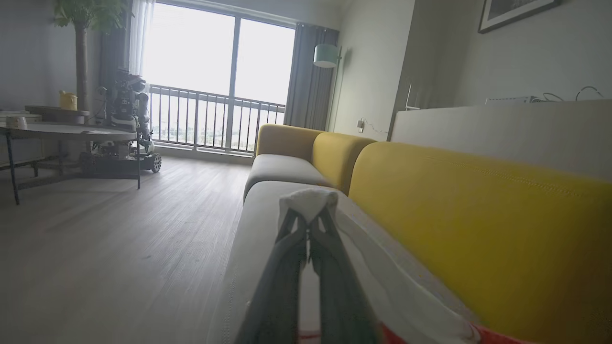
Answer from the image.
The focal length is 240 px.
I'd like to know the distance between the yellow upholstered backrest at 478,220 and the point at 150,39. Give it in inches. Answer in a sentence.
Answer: The actual distance between the yellow upholstered backrest at 478,220 and the point at 150,39 is close to 143.9 inches.
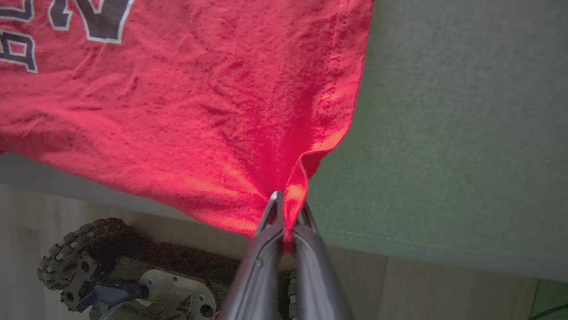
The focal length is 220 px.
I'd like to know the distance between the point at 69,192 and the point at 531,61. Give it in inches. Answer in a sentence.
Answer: The actual distance between the point at 69,192 and the point at 531,61 is close to 14.8 inches.
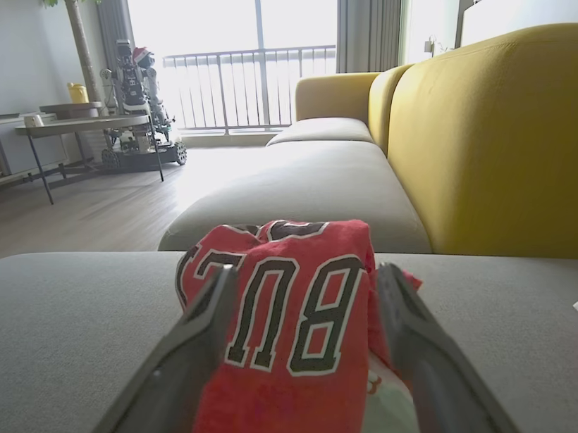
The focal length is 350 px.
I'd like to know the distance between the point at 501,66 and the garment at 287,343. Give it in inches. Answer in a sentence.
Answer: The actual distance between the point at 501,66 and the garment at 287,343 is close to 21.5 inches.
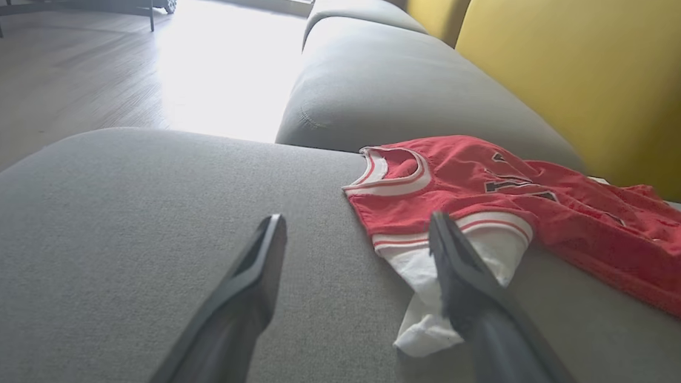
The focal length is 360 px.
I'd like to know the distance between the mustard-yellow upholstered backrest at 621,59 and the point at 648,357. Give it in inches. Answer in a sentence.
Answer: The actual distance between the mustard-yellow upholstered backrest at 621,59 and the point at 648,357 is close to 24.3 inches.
